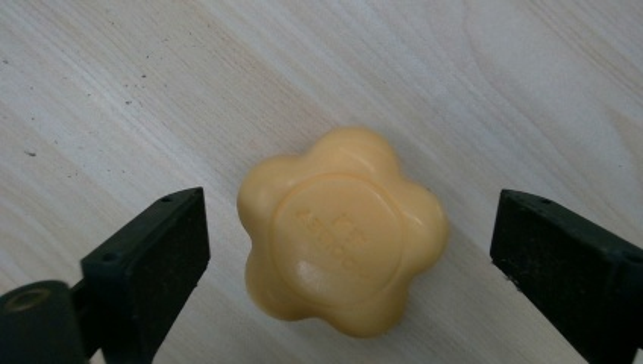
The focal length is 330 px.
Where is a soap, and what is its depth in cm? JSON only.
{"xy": [341, 231], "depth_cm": 9.4}
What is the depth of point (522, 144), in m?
0.124
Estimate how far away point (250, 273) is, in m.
0.101
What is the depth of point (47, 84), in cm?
13.1
